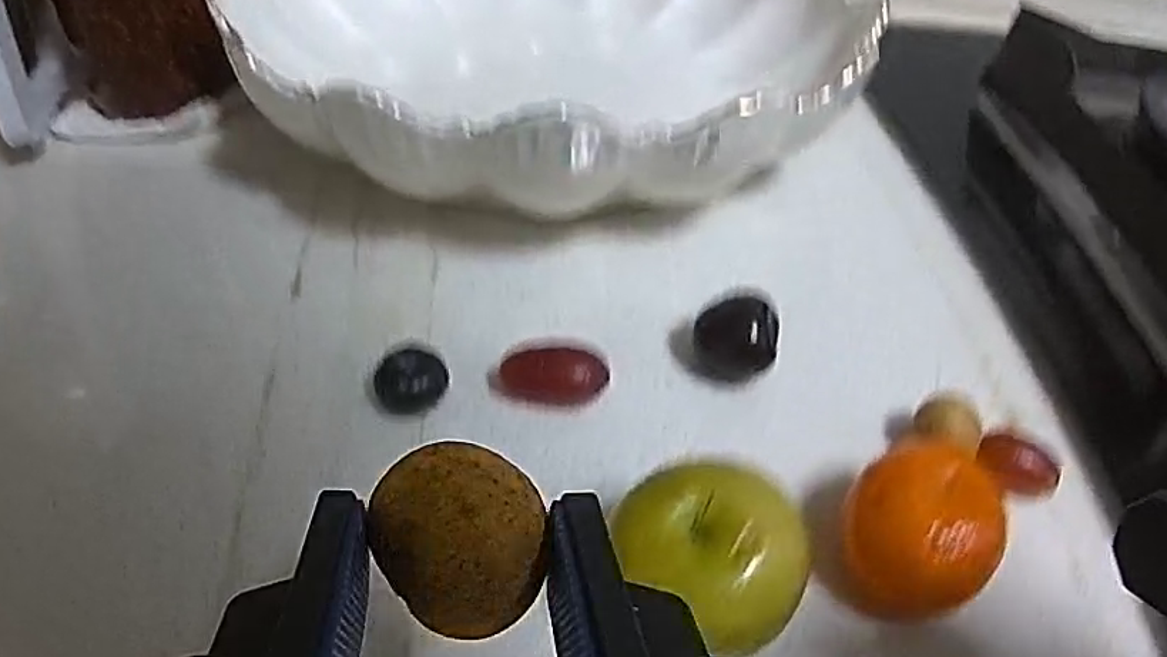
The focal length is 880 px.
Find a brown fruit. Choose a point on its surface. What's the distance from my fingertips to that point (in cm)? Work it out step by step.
Where the fingertips would meet: at (454, 523), depth ≈ 13.1 cm
Brown fruit: at (458, 539), depth ≈ 11.2 cm
Ahead = object depth - fingertip depth = 11.2 - 13.1 = -1.9 cm
Right of the fingertips ≈ 0.1 cm
Down from the fingertips ≈ -0.3 cm
Straight-line distance = sqrt(ahead^2 + right^2 + down^2) = sqrt((-1.9)^2 + 0.1^2 + (-0.3)^2) = 1.9 cm
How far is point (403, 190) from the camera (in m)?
0.30
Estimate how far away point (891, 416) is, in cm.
24.6
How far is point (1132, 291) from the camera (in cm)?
26.1
